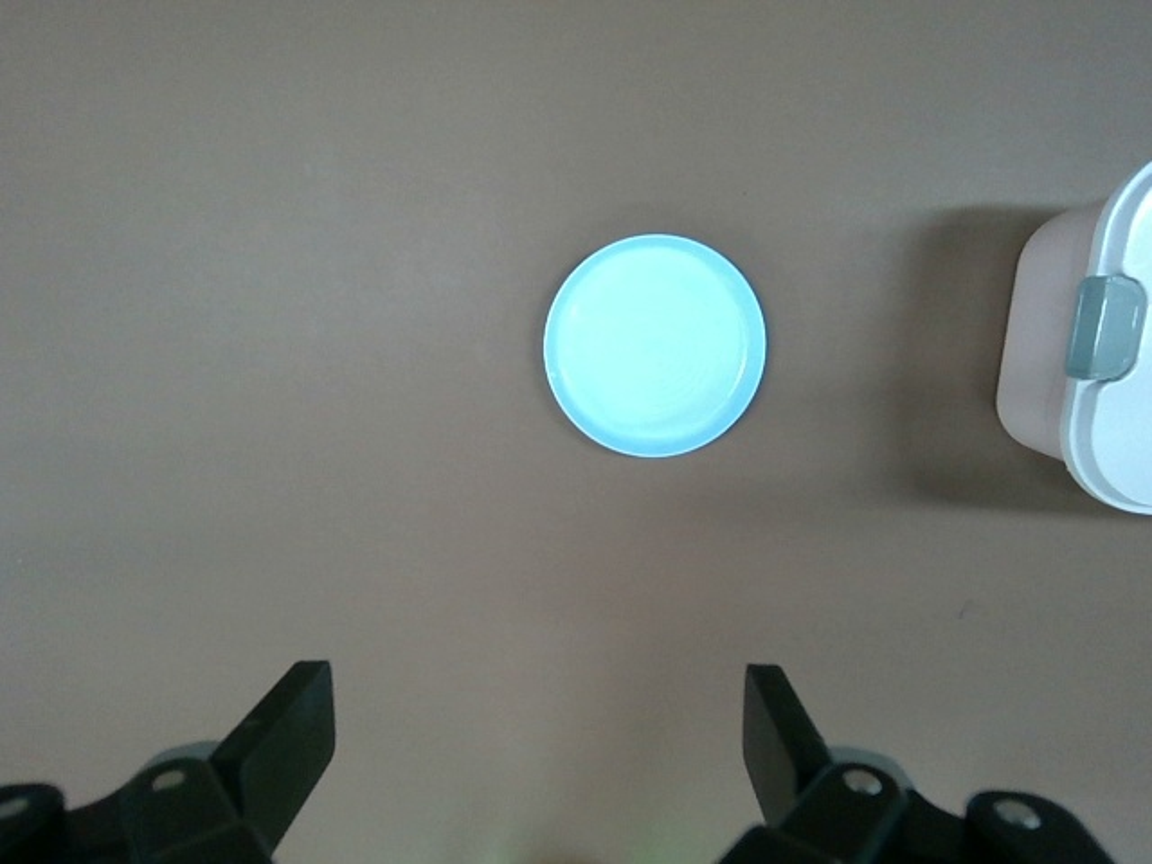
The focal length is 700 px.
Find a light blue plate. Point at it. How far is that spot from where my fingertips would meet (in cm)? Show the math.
Where the fingertips would meet: at (537, 703), depth ≈ 16.4 cm
Light blue plate: at (654, 333), depth ≈ 59.7 cm
Forward = object depth - fingertip depth = 59.7 - 16.4 = 43.3 cm
Right of the fingertips ≈ 7.2 cm
Down from the fingertips ≈ -15.3 cm
Distance = √(forward² + right² + down²) = √(43.3² + 7.2² + (-15.3)²) = 46.5 cm
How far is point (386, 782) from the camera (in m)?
0.68
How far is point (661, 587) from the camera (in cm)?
64.1
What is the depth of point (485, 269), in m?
0.60
